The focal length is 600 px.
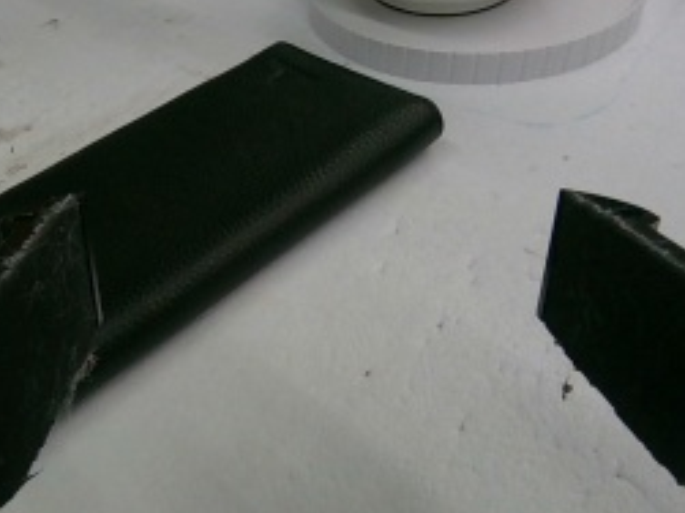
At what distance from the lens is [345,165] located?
0.696 ft

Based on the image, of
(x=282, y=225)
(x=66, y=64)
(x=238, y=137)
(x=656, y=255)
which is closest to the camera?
(x=656, y=255)

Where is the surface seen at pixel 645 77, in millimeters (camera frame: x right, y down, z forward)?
(129, -77, 270)

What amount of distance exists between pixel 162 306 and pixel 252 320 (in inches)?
1.12

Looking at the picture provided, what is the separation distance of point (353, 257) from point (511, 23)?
0.154m

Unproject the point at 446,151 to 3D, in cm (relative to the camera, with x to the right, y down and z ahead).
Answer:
(4.0, -4.1, 24.0)

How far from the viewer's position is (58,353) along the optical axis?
8.9 centimetres

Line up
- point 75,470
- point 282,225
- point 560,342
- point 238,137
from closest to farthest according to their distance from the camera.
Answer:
1. point 560,342
2. point 75,470
3. point 282,225
4. point 238,137

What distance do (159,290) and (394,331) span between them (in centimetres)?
7.2

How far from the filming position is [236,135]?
0.224 m

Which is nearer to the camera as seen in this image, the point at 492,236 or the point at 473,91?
the point at 492,236

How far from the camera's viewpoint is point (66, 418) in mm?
162

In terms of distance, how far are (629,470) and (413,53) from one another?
0.191 m

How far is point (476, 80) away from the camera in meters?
0.271

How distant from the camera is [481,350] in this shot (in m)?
0.176

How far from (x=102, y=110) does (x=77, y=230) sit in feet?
0.638

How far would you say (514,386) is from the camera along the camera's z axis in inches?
6.61

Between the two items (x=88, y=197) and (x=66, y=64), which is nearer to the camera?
(x=88, y=197)

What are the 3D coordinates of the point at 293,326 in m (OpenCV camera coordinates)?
(-0.015, 0.021, 0.183)

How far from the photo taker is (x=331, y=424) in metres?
0.161

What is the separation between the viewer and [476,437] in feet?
0.517

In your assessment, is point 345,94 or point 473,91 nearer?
point 345,94

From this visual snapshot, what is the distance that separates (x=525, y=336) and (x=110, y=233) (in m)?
0.133
